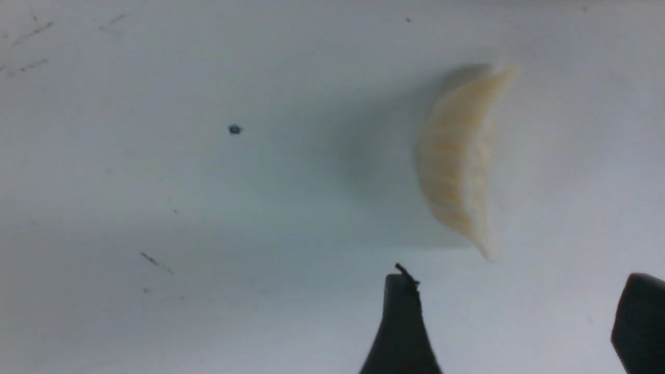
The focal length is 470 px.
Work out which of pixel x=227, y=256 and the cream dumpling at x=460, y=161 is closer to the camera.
cream dumpling at x=460, y=161
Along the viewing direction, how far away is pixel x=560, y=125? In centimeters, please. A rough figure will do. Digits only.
15
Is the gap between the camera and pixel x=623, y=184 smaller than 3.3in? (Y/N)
N
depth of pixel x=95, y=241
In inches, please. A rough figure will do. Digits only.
7
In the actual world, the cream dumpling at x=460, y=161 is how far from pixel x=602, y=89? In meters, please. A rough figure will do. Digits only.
0.05
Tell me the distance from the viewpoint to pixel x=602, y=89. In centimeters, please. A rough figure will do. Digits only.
15
